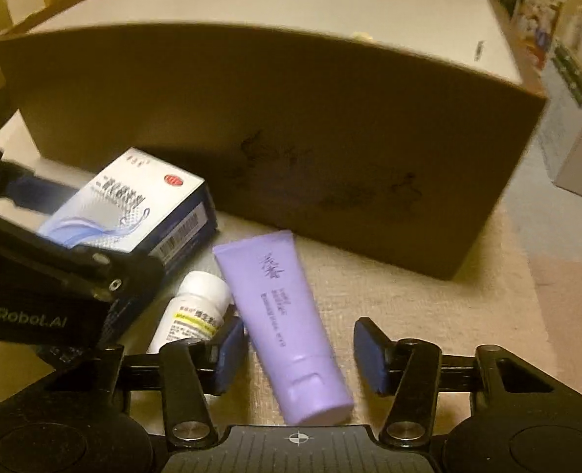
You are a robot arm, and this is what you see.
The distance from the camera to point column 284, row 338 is 12.8 cm.
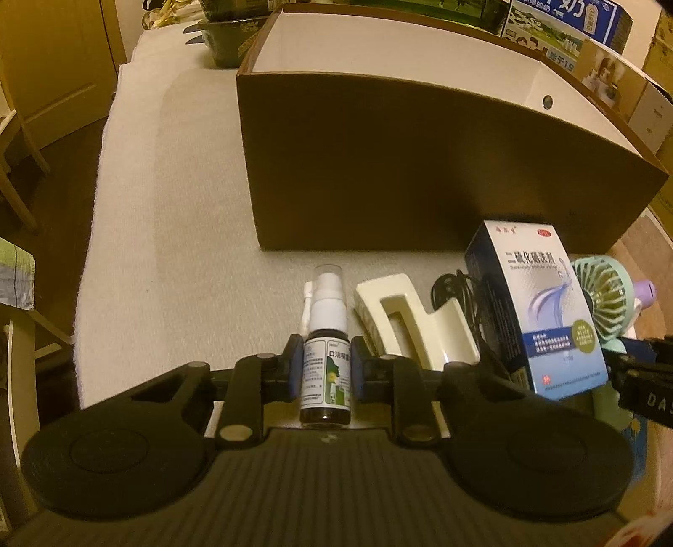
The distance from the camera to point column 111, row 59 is 100.9 cm.
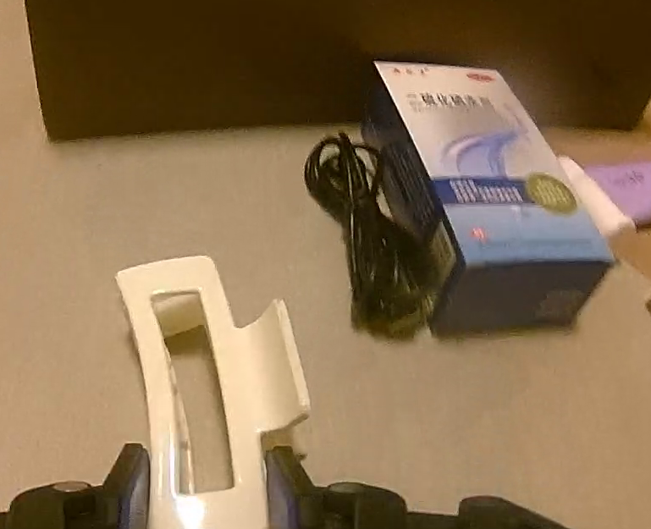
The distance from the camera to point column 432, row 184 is 22.2 cm.
